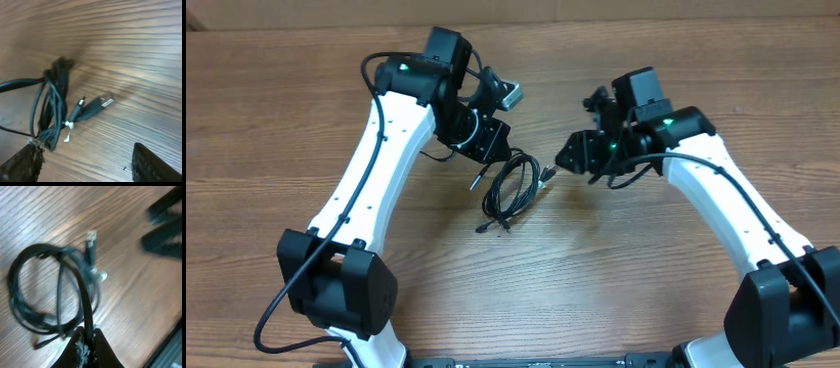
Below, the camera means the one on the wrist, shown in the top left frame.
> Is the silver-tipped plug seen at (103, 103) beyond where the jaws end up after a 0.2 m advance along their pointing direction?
no
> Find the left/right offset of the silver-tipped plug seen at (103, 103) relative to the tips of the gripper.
Approximately 2.0 cm right.
